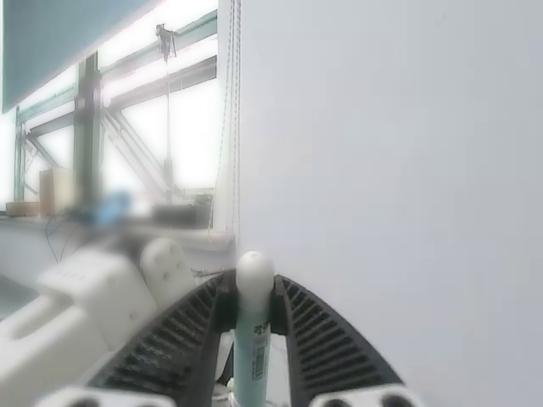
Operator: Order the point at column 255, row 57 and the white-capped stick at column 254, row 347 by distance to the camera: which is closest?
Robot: white-capped stick at column 254, row 347
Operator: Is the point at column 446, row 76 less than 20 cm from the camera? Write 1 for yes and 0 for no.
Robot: 0
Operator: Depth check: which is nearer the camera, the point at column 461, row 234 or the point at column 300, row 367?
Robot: point at column 300, row 367
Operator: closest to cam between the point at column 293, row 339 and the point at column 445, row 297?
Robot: point at column 293, row 339
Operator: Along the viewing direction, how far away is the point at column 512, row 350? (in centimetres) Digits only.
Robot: 42.3
